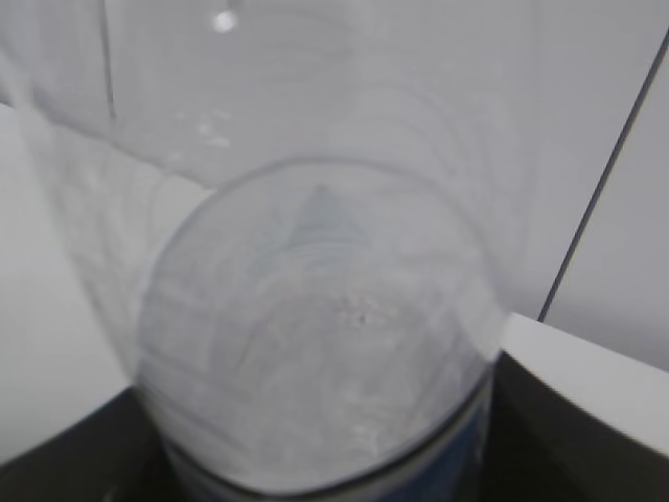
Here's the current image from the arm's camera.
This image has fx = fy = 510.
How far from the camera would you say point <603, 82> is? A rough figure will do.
Looks like 0.28m.
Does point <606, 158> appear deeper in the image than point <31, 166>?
No
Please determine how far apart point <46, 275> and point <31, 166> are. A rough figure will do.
The distance is about 0.16m.
